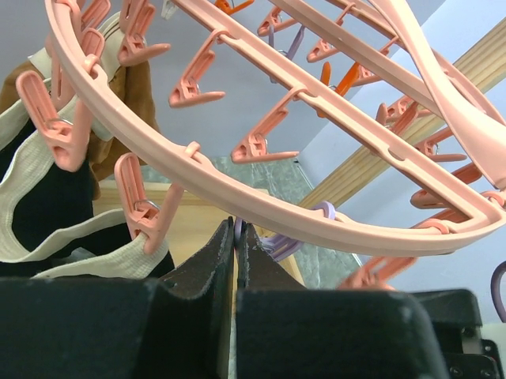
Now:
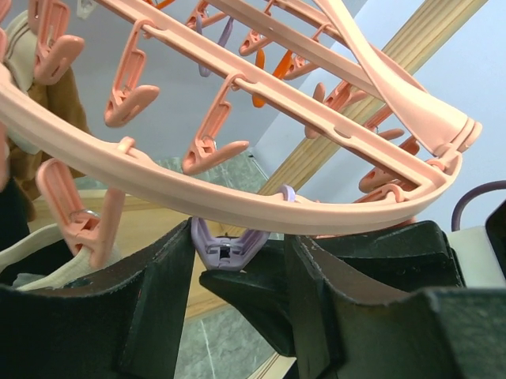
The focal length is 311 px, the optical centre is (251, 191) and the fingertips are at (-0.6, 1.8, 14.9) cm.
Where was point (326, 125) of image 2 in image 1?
[380, 145]
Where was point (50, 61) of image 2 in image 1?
[137, 57]
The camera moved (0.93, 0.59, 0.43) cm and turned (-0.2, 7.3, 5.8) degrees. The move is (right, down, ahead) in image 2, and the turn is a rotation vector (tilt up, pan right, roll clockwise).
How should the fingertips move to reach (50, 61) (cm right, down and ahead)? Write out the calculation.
Match in image 1: (137, 57)
Lens distortion: small
With the camera's turn undone = (137, 57) rotated by (0.2, -7.3, -5.8) degrees = (75, 63)
Parallax in x = 75 - 50 = 25 px
Pixels from centre = 75 - 251 = -176 px
Depth = (focal length · move right - pixels from centre · move ahead) / parallax = (311 · 0.93 - (-176) · 0.43) / 25 = (289.23 - (-75.68)) / 25 = 364.91 / 25 = 14.6 cm
Right of the camera ≈ -9.6 cm
Down from the camera ≈ -6.2 cm
Offset = (right, down, depth) - fingertips = (-9.6, -6.2, 14.6) - (-0.6, 1.8, 14.9) = (-9.0, -8.0, -0.3) cm
If I closed now, would that point be between the fingertips? no
